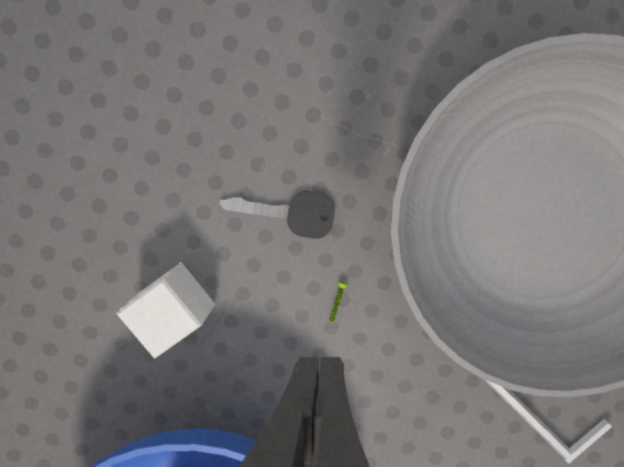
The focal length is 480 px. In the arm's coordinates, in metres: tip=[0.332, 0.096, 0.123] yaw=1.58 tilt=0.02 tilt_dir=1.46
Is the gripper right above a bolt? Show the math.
Bolt: at (337, 300)
Going straight down, the gripper lands at: (325, 301)
Offset right in the image ≈ 0.006 m
Offset up in the image ≈ 0.002 m
Image right, in the arm's axes = (cos(yaw), sin(yaw)) = (cos(1.58), sin(1.58)) = (-0.009, 1.000)
Image up, in the arm's axes = (-sin(yaw), cos(yaw)) = (-1.000, -0.009)
Move = offset right · image right + offset up · image up = 0.006 · (-0.009, 1.000) + 0.002 · (-1.000, -0.009) = (-0.002, 0.006) m
Target = tip + move = (0.332, 0.096) + (-0.002, 0.006) = (0.330, 0.102) m
Distance to move = √((-0.002)² + 0.006²) = 0.006 m
Lined up (within 0.02 m)? 0.006 < 0.02, so yes
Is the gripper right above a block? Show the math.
Block: at (167, 310)
Going straight down, the gripper lands at: (325, 301)
Offset right in the image ≈ -0.071 m
Offset up in the image ≈ 0.008 m
Image right, in the arm's axes = (cos(yaw), sin(yaw)) = (cos(1.58), sin(1.58)) = (-0.009, 1.000)
Image up, in the arm's axes = (-sin(yaw), cos(yaw)) = (-1.000, -0.009)
Move = offset right · image right + offset up · image up = -0.071 · (-0.009, 1.000) + 0.008 · (-1.000, -0.009) = (-0.007, -0.071) m
Target = tip + move = (0.332, 0.096) + (-0.007, -0.071) = (0.325, 0.025) m
Distance to move = √((-0.007)² + (-0.071)²) = 0.071 m
Lined up (within 0.02 m)? 0.071 ≥ 0.02, so no
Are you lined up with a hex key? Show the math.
Hex key: at (548, 432)
Going straight down, the gripper lands at: (325, 301)
Offset right in the image ≈ 0.119 m
Offset up in the image ≈ -0.072 m
Image right, in the arm's axes = (cos(yaw), sin(yaw)) = (cos(1.58), sin(1.58)) = (-0.009, 1.000)
Image up, in the arm's axes = (-sin(yaw), cos(yaw)) = (-1.000, -0.009)
Move = offset right · image right + offset up · image up = 0.119 · (-0.009, 1.000) + (-0.072) · (-1.000, -0.009) = (0.071, 0.120) m
Target = tip + move = (0.332, 0.096) + (0.071, 0.120) = (0.403, 0.216) m
Distance to move = √(0.071² + 0.120²) = 0.139 m
Lined up (within 0.02 m)? 0.139 ≥ 0.02, so no
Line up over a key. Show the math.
Key: at (295, 212)
Going straight down, the gripper lands at: (325, 301)
Offset right in the image ≈ -0.015 m
Offset up in the image ≈ 0.048 m
Image right, in the arm's axes = (cos(yaw), sin(yaw)) = (cos(1.58), sin(1.58)) = (-0.009, 1.000)
Image up, in the arm's axes = (-sin(yaw), cos(yaw)) = (-1.000, -0.009)
Move = offset right · image right + offset up · image up = -0.015 · (-0.009, 1.000) + 0.048 · (-1.000, -0.009) = (-0.048, -0.015) m
Target = tip + move = (0.332, 0.096) + (-0.048, -0.015) = (0.284, 0.081) m
Distance to move = √((-0.048)² + (-0.015)²) = 0.050 m
Lined up already (within 0.02 m)? 0.050 ≥ 0.02, so no
